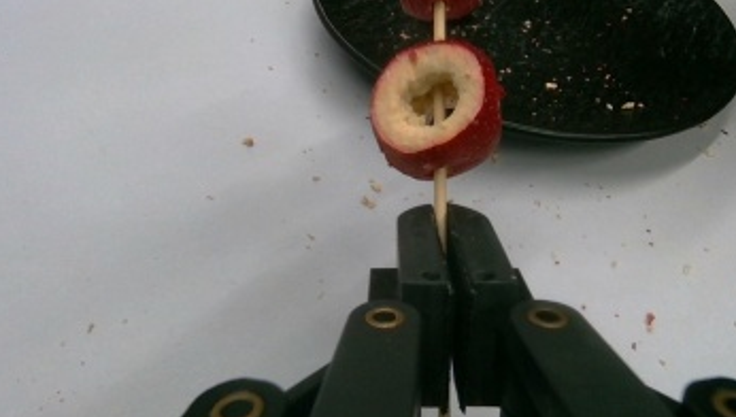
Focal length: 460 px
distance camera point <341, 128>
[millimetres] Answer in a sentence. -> Along the camera's viewing axis, point <341, 128> is 192 millimetres out.
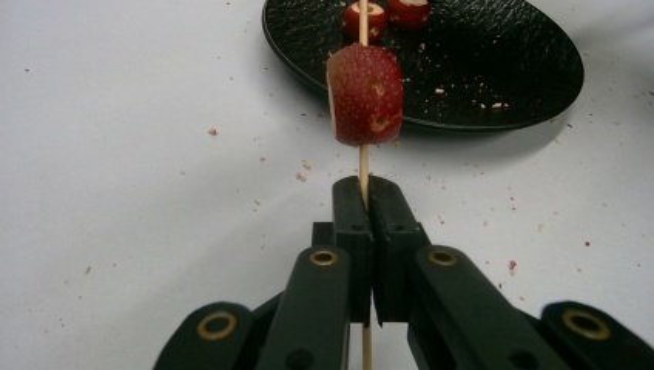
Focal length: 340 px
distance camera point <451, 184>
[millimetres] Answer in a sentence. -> Along the camera's viewing axis, point <451, 184> is 169 millimetres out.
